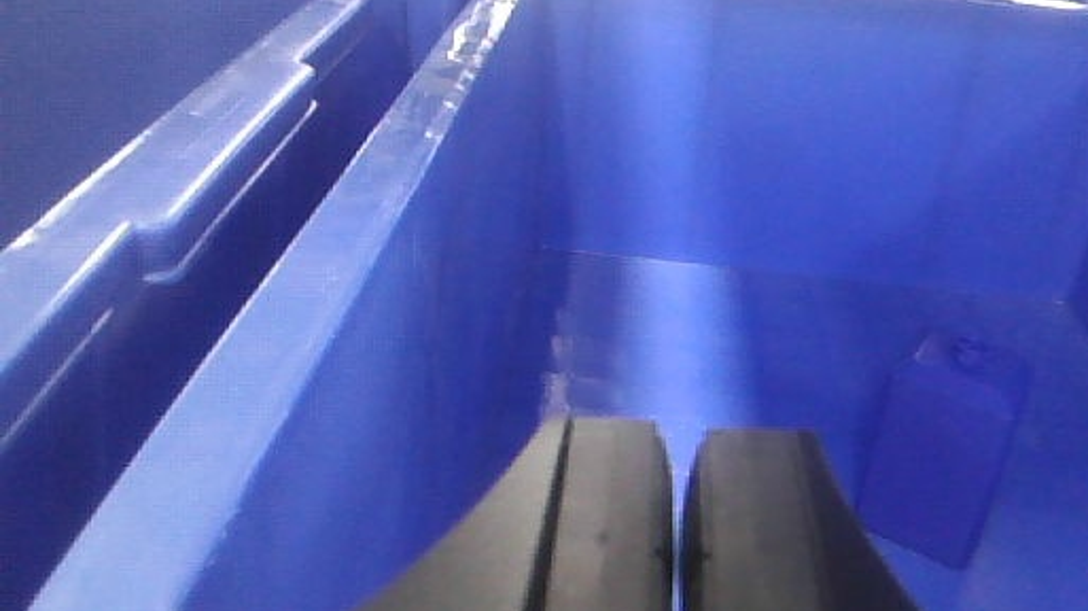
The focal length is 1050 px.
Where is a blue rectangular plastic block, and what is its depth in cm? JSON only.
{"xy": [955, 397], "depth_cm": 37.0}
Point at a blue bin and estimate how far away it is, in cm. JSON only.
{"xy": [690, 196], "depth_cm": 58.2}
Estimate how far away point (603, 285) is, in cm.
56.4
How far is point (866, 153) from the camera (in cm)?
57.3
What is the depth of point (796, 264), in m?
0.599
